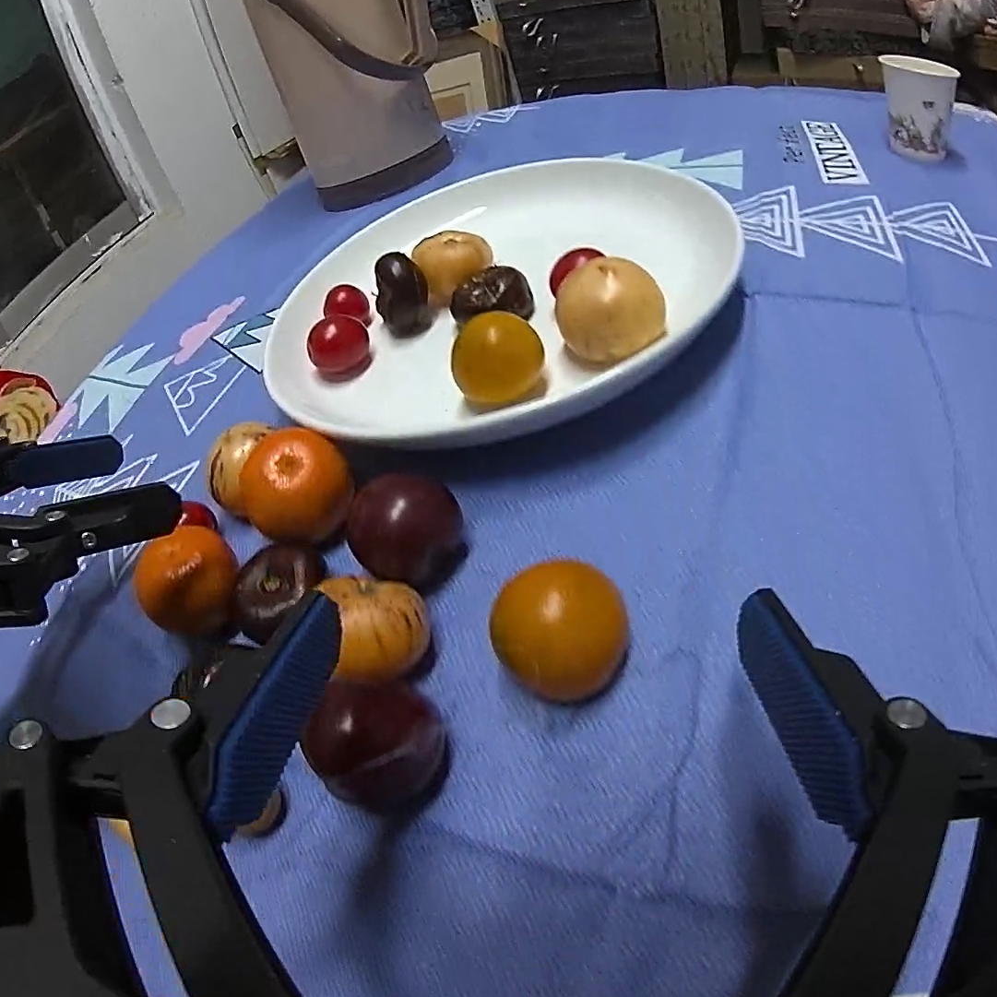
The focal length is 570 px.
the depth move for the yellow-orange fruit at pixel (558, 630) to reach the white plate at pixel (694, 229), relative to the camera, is farther
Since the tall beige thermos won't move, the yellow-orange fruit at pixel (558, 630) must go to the left in the image to meet it.
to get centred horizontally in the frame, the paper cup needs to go left.
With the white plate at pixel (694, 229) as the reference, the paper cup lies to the right in the picture.
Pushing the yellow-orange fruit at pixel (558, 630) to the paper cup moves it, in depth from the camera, farther
